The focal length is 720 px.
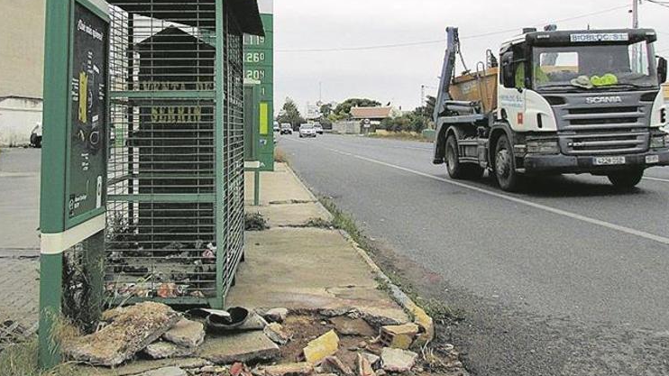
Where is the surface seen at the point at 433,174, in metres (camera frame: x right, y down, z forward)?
(2.56, -0.35, 18.63)

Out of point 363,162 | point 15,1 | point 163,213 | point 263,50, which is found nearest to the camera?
point 163,213

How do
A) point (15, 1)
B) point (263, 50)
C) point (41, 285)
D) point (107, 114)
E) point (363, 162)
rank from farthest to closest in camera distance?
point (15, 1), point (363, 162), point (263, 50), point (107, 114), point (41, 285)

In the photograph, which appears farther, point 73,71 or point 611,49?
point 611,49

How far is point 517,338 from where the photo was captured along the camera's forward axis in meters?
4.89

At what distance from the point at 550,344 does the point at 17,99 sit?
41.4 m

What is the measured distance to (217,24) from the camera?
4551mm

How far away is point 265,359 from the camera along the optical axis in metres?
4.03

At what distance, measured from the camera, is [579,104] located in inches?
480

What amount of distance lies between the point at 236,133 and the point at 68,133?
253cm

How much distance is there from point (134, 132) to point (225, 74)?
78 centimetres

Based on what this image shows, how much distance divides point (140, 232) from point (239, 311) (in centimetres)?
141

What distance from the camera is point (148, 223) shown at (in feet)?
18.2

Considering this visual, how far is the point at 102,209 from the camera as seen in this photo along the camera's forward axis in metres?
4.11

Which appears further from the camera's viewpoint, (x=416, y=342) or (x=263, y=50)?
(x=263, y=50)

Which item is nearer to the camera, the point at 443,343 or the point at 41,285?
the point at 41,285

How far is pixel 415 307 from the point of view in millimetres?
5130

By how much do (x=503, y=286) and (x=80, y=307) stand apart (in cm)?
381

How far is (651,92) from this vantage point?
12392 millimetres

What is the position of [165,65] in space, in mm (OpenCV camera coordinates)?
(-1232, -894, 5274)

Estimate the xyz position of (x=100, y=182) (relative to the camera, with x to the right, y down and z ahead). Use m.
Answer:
(-1.30, -0.03, 4.04)

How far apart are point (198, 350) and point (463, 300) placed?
266cm

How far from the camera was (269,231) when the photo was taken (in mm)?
8774
